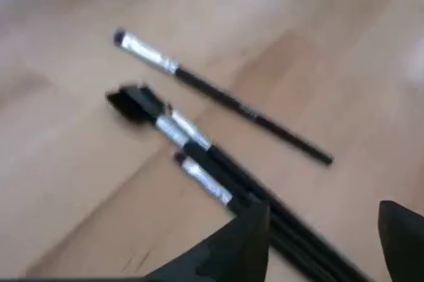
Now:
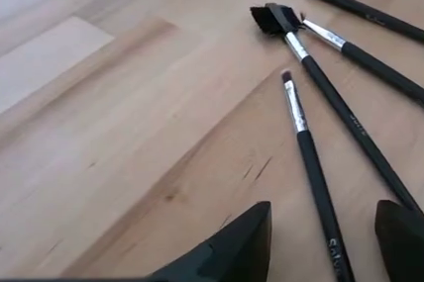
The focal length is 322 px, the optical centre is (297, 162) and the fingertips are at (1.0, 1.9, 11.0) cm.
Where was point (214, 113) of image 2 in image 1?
[87, 198]
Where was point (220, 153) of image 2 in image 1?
[97, 242]
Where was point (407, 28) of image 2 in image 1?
[274, 126]
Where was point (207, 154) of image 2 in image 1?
[85, 241]
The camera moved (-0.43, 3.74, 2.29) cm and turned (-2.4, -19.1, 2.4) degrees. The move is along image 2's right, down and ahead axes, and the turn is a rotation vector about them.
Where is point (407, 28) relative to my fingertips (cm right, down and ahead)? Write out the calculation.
In image 1: (274, 126)
Lens distortion: small
Corrected for the turn = (274, 126) rotated by (2.4, 19.1, -2.4) degrees = (382, 109)
Parallax in y = 109 - 28 = 81 px
Pixels from centre = 109 - 162 = -53 px
Depth = (focal length * move down - pixels from centre * move ahead) / parallax = (322 * 3.74 - (-53) * 2.29) / 81 = (1204.28 - (-121.37)) / 81 = 1325.65 / 81 = 16.4 cm
Right of the camera = (x - centre x) * depth / focal length = (407 - 297) * 16.4 / 322 = 5.6 cm
Down from the camera = (y - centre y) * depth / focal length = (28 - 162) * 16.4 / 322 = -6.8 cm
From the fingertips = (right, down, depth) - fingertips = (5.6, -6.8, 16.4) - (1.0, 1.9, 11.0) = (4.6, -8.7, 5.4) cm
Between the fingers? no
